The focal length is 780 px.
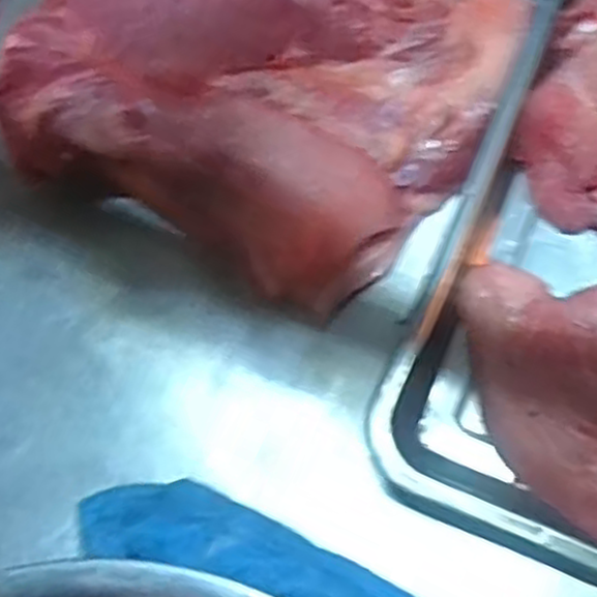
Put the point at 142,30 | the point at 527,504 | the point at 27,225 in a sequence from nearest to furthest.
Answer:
the point at 527,504
the point at 142,30
the point at 27,225

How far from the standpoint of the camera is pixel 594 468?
0.41 meters

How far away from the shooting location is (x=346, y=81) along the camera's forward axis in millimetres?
484

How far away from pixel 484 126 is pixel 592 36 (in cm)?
10.4

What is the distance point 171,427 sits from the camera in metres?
0.50

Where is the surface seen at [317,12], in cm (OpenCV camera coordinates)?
(1.2, -18.1, 48.4)

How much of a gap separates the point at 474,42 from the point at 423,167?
87mm

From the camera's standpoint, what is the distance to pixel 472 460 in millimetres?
463

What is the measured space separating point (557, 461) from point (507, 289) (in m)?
0.11

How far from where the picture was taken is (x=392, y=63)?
0.48 m

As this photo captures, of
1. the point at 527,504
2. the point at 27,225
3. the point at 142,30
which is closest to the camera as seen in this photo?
the point at 527,504

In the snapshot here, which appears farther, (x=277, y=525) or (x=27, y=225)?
(x=27, y=225)

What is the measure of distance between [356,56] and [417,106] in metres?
0.05

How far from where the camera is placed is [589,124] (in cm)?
46.8

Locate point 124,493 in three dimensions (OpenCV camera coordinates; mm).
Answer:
(-101, 114, 480)

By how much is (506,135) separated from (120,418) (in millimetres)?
300

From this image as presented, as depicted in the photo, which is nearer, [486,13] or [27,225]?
[486,13]

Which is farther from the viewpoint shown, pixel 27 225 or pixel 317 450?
pixel 27 225

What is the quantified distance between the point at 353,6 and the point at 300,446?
27.9 centimetres

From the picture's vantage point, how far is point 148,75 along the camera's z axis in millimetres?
477

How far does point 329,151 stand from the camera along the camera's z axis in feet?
1.54

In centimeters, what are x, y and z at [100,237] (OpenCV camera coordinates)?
(-13.1, -4.2, 53.6)

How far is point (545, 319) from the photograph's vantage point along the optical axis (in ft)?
1.47
